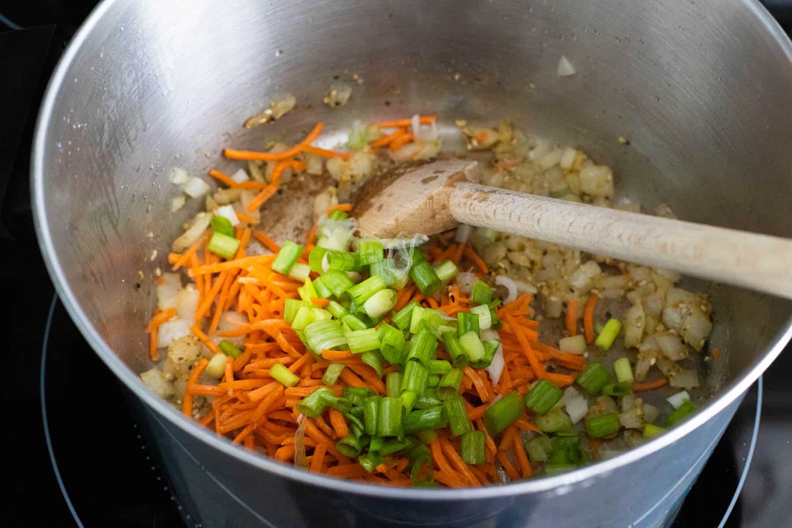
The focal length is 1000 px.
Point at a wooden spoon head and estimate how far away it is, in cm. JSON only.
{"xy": [411, 199], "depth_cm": 46.0}
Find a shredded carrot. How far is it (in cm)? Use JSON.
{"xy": [407, 122], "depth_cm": 53.5}
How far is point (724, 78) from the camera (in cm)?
44.0
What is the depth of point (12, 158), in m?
0.443
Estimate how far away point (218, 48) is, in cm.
47.3
